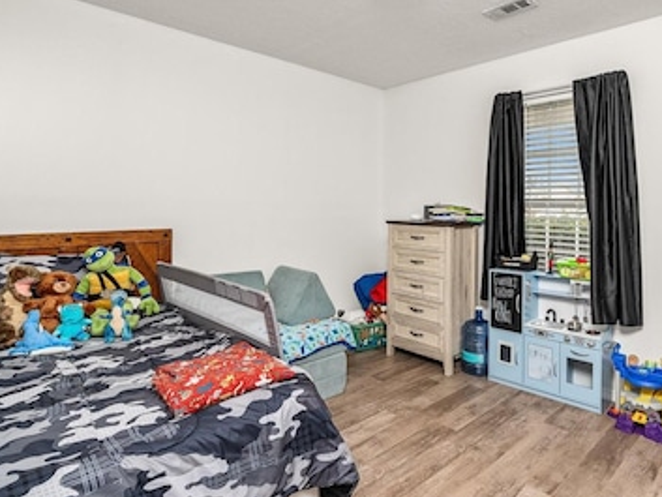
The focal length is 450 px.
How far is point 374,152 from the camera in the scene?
4582 millimetres

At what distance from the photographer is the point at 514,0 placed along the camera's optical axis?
2.35 meters

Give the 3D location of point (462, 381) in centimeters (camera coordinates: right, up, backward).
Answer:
(103, -99, -332)

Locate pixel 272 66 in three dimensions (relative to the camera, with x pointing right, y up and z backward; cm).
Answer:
(-43, 156, -386)

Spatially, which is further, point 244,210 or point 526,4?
point 244,210

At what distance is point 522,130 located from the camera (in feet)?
10.3

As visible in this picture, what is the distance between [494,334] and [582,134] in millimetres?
1626

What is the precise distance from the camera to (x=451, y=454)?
239cm

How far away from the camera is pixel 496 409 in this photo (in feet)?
9.28

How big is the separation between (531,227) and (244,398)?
98.5 inches

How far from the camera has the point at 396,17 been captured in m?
2.75

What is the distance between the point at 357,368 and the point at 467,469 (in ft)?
5.11

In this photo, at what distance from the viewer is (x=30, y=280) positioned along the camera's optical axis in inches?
110

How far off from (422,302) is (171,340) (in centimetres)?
185

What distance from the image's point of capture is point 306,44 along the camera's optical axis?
3426 mm

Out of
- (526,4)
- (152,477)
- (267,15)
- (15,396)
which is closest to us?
(152,477)

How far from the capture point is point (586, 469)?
211 centimetres

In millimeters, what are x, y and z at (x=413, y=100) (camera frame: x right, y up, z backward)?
(845, 1468, -4192)

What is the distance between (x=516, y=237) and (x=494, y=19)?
5.25 feet

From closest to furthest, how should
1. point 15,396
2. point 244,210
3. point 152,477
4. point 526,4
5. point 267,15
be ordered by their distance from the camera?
point 152,477 → point 15,396 → point 526,4 → point 267,15 → point 244,210

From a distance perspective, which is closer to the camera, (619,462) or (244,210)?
(619,462)

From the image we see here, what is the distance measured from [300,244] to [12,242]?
1.90m

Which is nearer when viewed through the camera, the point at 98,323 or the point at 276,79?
the point at 98,323
